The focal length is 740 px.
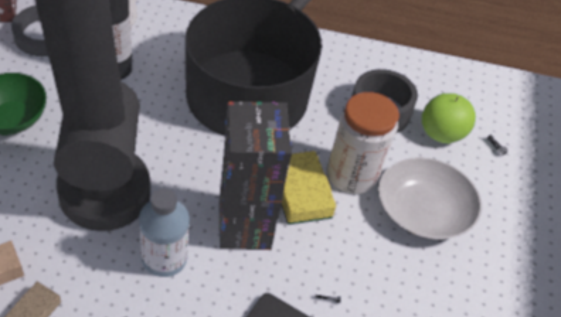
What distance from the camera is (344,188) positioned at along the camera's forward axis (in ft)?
3.494

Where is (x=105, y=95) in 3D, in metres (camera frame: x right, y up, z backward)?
(-0.199, 0.072, -0.828)

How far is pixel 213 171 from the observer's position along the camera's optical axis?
107.0cm

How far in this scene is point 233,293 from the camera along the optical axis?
0.949 m

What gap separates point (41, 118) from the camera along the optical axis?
1.096m

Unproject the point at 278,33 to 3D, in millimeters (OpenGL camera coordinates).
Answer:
(-5, 199, -1191)

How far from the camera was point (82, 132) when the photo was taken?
2.813 ft

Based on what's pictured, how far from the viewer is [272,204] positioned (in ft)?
3.000

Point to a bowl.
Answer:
[7, 104]

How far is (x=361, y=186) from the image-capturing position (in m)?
1.057

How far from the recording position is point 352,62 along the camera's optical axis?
1.247 metres
